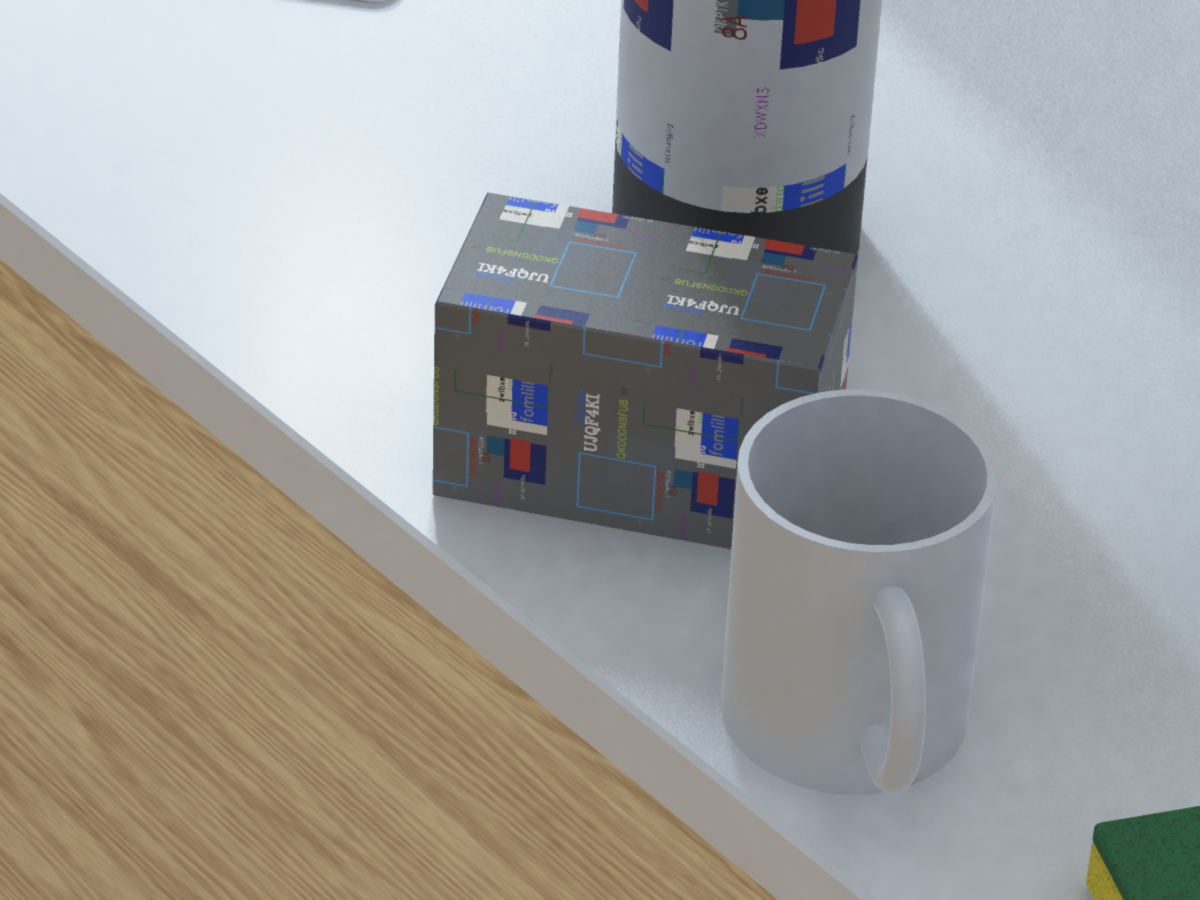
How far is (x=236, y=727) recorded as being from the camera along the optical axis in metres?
2.237

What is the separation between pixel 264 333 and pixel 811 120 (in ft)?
0.652

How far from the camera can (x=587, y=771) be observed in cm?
221.9

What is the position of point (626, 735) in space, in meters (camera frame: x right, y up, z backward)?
(0.008, -0.087, -1.233)

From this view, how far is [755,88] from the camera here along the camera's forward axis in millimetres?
1332

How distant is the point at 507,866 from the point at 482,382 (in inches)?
36.36

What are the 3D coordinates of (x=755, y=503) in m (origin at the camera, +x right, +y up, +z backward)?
(0.045, -0.015, -1.155)

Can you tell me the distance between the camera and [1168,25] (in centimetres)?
154.1

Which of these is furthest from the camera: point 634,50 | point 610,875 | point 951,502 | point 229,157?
point 610,875

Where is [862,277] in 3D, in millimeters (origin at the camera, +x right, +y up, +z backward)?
(92, 60, -1405)

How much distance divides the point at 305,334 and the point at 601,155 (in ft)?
0.496

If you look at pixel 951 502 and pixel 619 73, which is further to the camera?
pixel 619 73

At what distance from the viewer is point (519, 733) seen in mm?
2241

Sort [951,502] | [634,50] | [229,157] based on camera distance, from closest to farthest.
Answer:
1. [951,502]
2. [634,50]
3. [229,157]

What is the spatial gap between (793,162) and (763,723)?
0.239 m

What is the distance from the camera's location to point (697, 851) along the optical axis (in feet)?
7.128

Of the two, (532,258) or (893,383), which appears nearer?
(532,258)

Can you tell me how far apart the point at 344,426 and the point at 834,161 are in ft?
0.624

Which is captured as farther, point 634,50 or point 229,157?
point 229,157

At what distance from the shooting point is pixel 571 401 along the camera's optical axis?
126.4 centimetres

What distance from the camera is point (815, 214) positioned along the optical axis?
1.373 metres

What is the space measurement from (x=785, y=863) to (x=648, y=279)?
19.6 cm

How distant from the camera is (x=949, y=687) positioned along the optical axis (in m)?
1.188
